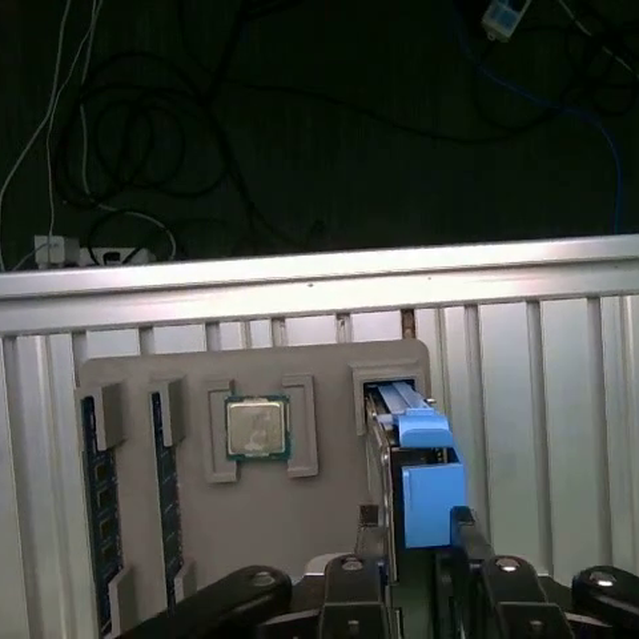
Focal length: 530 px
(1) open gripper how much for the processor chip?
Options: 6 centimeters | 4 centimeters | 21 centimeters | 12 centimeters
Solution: 4 centimeters
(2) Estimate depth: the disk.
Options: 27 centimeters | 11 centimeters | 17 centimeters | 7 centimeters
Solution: 17 centimeters
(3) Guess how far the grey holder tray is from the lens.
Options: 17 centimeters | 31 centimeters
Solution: 31 centimeters
